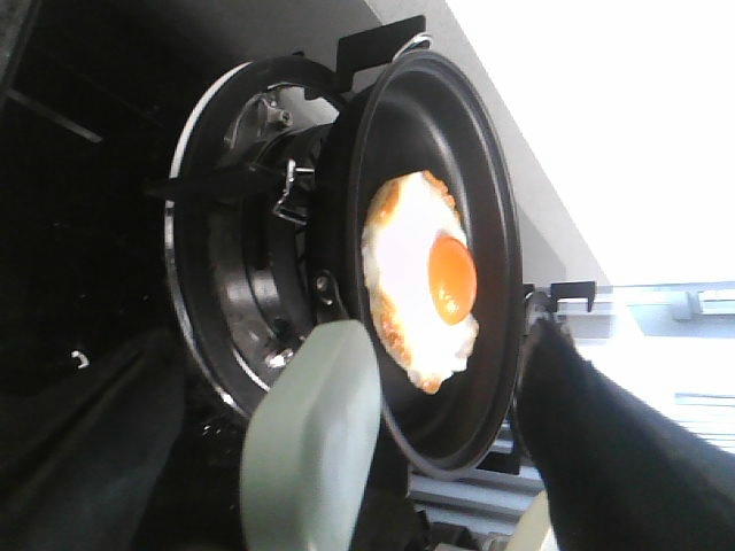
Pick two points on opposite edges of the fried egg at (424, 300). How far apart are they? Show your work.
True size ≈ 9.4 cm
Opposite edges: (398, 177), (442, 383)
Size in the image = √((442 − 398)² + (383 − 177)²) = 211 px
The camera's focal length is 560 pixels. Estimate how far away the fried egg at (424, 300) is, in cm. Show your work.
Depth = focal length × true size ÷ size in the image = 560 × 9.4 ÷ 211 = 24.9 cm
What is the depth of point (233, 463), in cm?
23.5
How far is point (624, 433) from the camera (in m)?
0.078
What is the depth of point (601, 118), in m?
0.631
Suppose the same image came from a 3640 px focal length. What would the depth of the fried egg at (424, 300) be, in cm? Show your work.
Depth = focal length × true size ÷ size in the image = 3640 × 9.4 ÷ 211 = 162.2 cm
